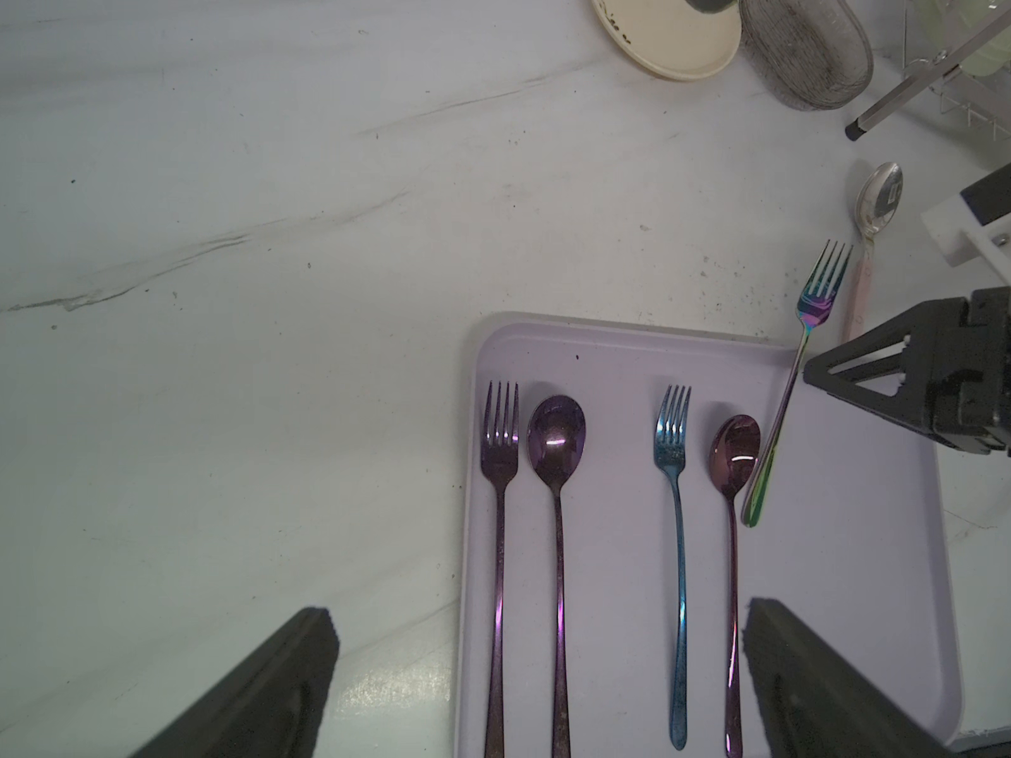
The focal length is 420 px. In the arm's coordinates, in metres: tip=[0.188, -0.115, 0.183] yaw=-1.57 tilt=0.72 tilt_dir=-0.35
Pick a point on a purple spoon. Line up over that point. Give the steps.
Purple spoon: pixel (737, 453)
Going straight down, the gripper lands at: (429, 525)
Offset right in the picture ≈ 0.209 m
Offset up in the picture ≈ 0.040 m
Picture right, in the arm's axes = (cos(yaw), sin(yaw)) = (cos(-1.57), sin(-1.57)) = (0.001, -1.000)
Picture up, in the arm's axes = (-sin(yaw), cos(yaw)) = (1.000, 0.001)
Move = offset right × picture right + offset up × picture up = 0.209 × (0.001, -1.000) + 0.040 × (1.000, 0.001) = (0.040, -0.209) m
New position = tip + move = (0.188, -0.115) + (0.040, -0.209) = (0.228, -0.324) m
Distance to move = √(0.040² + (-0.209)²) = 0.213 m
Lined up before the move (within 0.02 m)? 0.213 ≥ 0.02, so no
